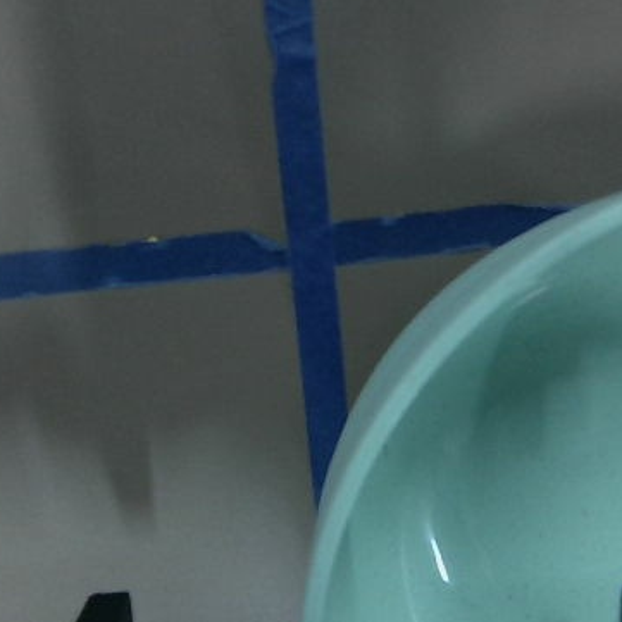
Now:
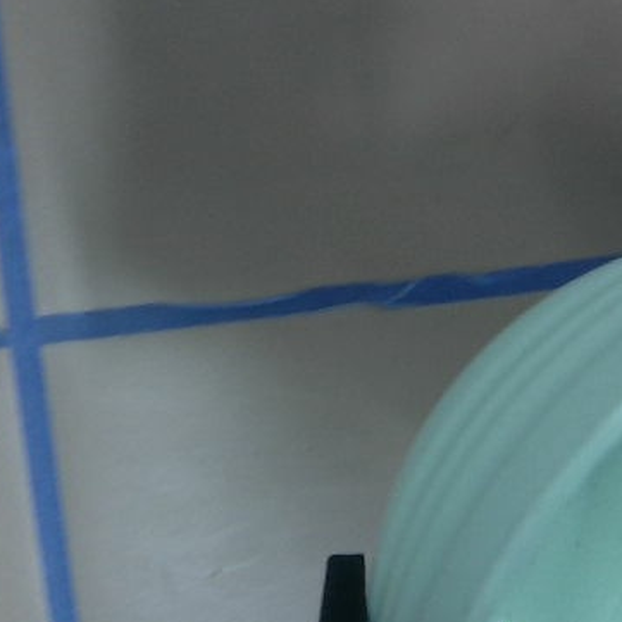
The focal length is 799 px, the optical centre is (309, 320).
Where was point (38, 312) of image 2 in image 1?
[332, 216]
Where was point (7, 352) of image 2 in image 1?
[284, 277]
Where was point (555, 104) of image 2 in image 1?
out of view
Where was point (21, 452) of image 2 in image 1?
[297, 427]
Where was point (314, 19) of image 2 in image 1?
out of view
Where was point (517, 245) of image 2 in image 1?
out of view
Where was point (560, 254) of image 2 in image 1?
out of view
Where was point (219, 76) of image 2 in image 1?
out of view
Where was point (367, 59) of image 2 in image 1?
out of view
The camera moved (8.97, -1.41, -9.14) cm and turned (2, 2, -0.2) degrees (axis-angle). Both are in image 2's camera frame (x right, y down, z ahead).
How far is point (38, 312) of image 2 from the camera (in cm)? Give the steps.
Match in image 1: (332, 216)
Lens distortion: small
Corrected for the turn = (332, 216) rotated by (-2, -2, 0.2) degrees = (304, 244)
Disparity in x = 304 - 38 = 266 px
Pixels from centre = 304 - 309 = -5 px
Depth = (focal length * move right - pixels from centre * move ahead) / disparity = (799 * 8.97 - (-5) * (-9.14)) / 266 = (7167.03 - 45.7) / 266 = 7121.33 / 266 = 26.8 cm
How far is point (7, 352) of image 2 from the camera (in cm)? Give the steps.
Match in image 1: (284, 277)
Lens distortion: small
Corrected for the turn = (284, 277) rotated by (-2, -2, 0.2) degrees = (256, 305)
Disparity in x = 256 - 7 = 249 px
Pixels from centre = 256 - 309 = -53 px
Depth = (focal length * move right - pixels from centre * move ahead) / disparity = (799 * 8.97 - (-53) * (-9.14)) / 249 = (7167.03 - 484.42) / 249 = 6682.61 / 249 = 26.8 cm
